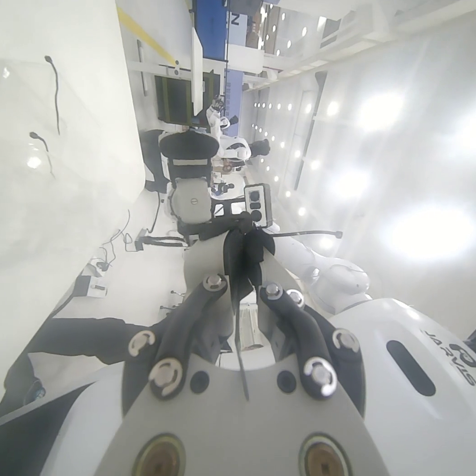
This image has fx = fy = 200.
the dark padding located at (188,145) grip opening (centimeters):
2.6
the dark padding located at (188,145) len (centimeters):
5.5
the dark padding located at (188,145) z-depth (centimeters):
19.2
